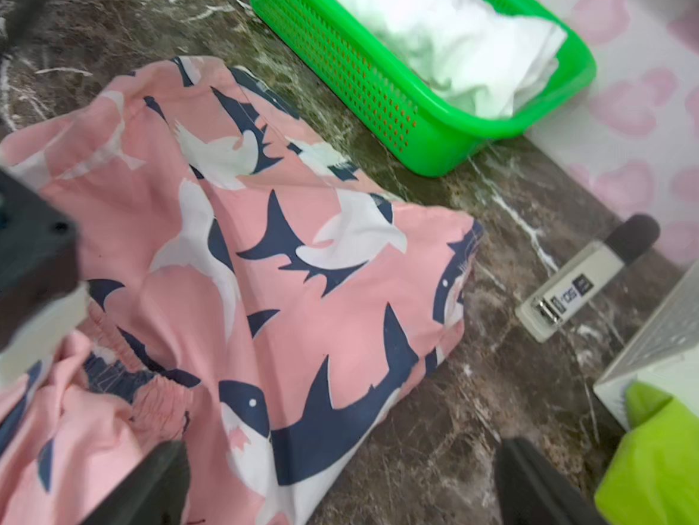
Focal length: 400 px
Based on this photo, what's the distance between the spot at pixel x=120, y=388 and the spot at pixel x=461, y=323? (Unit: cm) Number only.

23.1

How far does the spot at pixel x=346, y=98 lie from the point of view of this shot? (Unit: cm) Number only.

39.6

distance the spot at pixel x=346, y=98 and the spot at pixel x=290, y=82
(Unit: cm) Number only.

6.6

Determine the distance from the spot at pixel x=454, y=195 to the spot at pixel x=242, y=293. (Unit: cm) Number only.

23.1

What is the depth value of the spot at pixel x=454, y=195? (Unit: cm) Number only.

39.9

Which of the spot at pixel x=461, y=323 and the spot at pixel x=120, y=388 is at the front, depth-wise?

spot at pixel x=120, y=388

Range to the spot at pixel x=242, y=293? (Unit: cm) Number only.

27.7

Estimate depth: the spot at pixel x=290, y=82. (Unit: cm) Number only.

41.2

